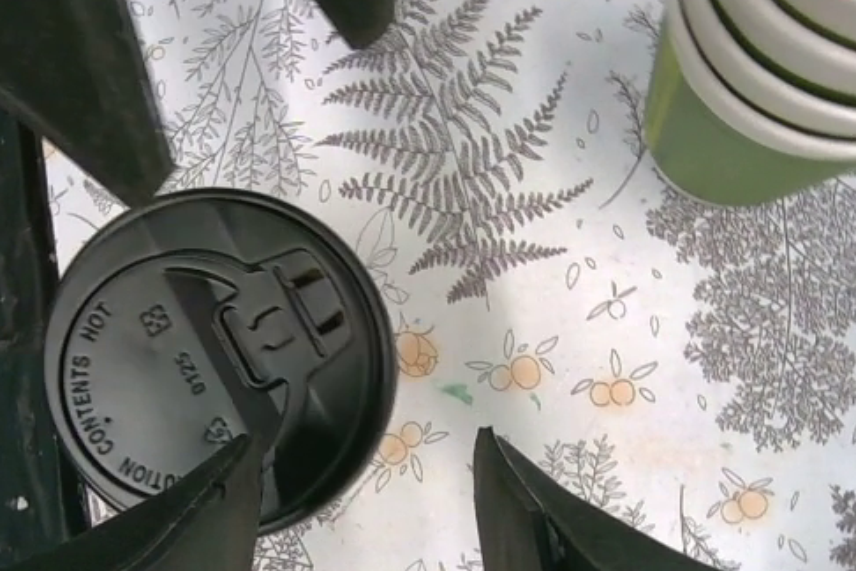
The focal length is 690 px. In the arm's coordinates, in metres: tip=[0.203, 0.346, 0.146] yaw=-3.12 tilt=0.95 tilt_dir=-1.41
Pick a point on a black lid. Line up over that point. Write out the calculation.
Black lid: pixel (212, 355)
Where the gripper would land: (382, 446)
Gap right in the image: about -0.039 m
Gap up in the image: about 0.022 m
Image right, in the arm's axes = (cos(yaw), sin(yaw)) = (cos(-3.12), sin(-3.12)) = (-1.000, -0.022)
Image up, in the arm's axes = (-sin(yaw), cos(yaw)) = (0.022, -1.000)
Move = gap right * image right + gap up * image up = -0.039 * (-1.000, -0.022) + 0.022 * (0.022, -1.000) = (0.039, -0.021) m
New position = tip + move = (0.203, 0.346) + (0.039, -0.021) = (0.242, 0.325) m
Length of the move = sqrt(0.039^2 + (-0.021)^2) = 0.044 m
Lined up already (within 0.02 m)? 0.044 >= 0.02, so no
